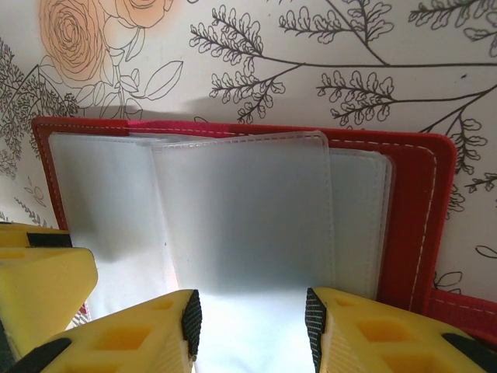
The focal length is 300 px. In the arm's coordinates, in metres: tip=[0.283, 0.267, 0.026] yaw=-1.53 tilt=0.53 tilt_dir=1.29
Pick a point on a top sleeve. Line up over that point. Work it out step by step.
Top sleeve: at (248, 210)
Where the gripper would land: (262, 292)
Error right in the picture ≈ -0.003 m
Error up in the picture ≈ 0.029 m
Picture right, in the arm's axes = (cos(yaw), sin(yaw)) = (cos(-1.53), sin(-1.53)) = (0.041, -0.999)
Picture up, in the arm's axes = (-sin(yaw), cos(yaw)) = (0.999, 0.041)
Move = error right · picture right + error up · picture up = -0.003 · (0.041, -0.999) + 0.029 · (0.999, 0.041) = (0.029, 0.004) m
Target = tip + move = (0.283, 0.267) + (0.029, 0.004) = (0.312, 0.271) m
Distance to move = √(0.029² + 0.004²) = 0.029 m
Lined up before the move (within 0.02 m)? 0.029 ≥ 0.02, so no
